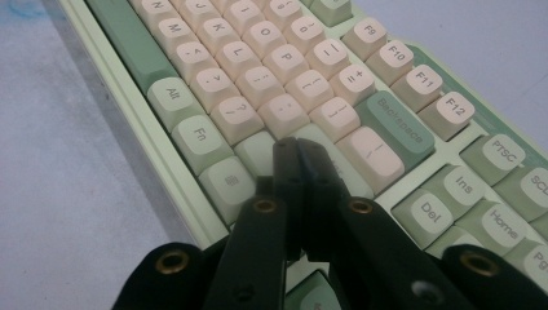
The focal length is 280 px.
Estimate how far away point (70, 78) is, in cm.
14.8
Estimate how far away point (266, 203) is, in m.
0.07
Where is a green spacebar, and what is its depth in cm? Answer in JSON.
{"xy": [147, 63], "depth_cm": 12.6}
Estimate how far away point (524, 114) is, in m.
0.19
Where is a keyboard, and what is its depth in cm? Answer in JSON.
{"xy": [233, 74], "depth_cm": 13.1}
